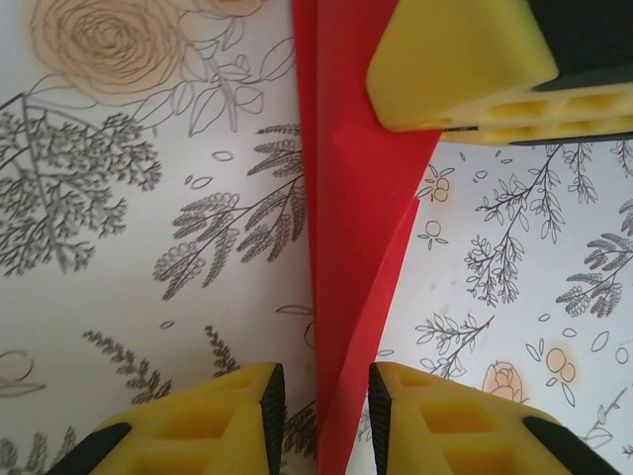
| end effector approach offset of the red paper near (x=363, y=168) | 2.1 cm. |
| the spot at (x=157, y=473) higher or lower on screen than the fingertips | Lower. |
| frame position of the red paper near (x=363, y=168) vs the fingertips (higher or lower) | Higher. |
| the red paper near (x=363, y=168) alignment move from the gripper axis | Right 0.9 cm and up 4.6 cm. |
